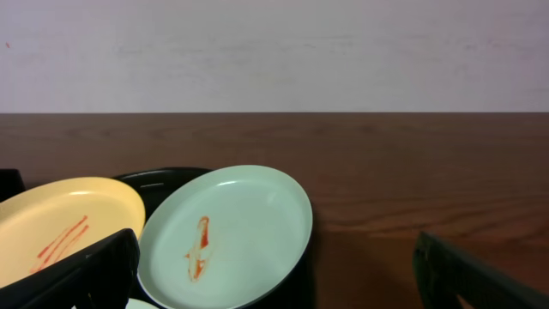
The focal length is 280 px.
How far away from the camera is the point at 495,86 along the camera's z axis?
0.539 m

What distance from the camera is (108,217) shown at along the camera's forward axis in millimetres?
335

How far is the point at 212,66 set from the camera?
57.6 centimetres

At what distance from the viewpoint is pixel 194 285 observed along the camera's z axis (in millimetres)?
260

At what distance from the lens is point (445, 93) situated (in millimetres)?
555

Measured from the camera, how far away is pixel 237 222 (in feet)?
1.033

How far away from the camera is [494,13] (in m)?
0.482

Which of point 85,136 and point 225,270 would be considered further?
point 85,136

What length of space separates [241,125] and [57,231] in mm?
343

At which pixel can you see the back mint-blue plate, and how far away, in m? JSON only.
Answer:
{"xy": [228, 233], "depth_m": 0.305}

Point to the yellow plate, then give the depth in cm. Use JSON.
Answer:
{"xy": [59, 227], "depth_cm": 32.3}

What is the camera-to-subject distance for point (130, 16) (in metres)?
0.547

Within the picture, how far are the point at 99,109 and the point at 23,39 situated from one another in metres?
0.203

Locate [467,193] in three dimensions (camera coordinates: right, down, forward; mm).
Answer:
(252, 52, 356)

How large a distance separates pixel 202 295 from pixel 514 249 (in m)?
0.313

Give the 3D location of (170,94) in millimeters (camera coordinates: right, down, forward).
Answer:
(-228, -131, 624)

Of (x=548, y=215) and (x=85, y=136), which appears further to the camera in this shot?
(x=85, y=136)

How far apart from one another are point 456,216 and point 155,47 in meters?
0.597

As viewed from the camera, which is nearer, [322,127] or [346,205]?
[346,205]
